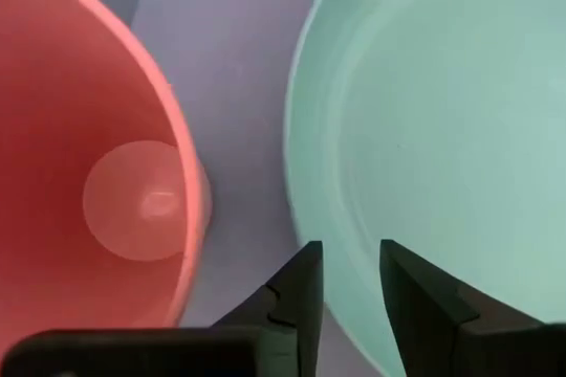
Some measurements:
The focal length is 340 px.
> to point at the pink cup how must the gripper move in left right and up down
[mm] Number only. Use signs: + is left and up.
(102, 7)
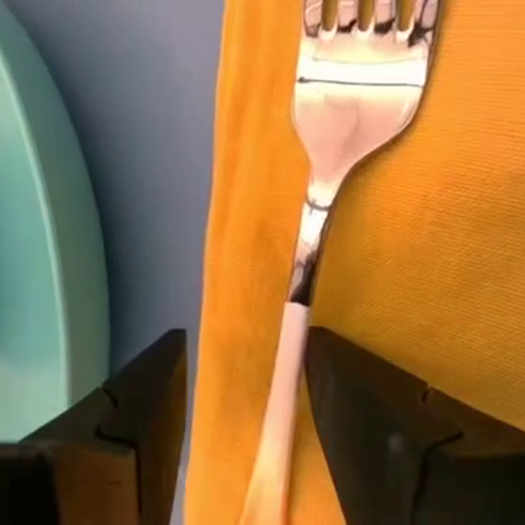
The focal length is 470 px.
> to point at the fork at <350, 101> how must the gripper move in left right and up down
[mm] Number only. Positive means left and up.
(-19, 53)
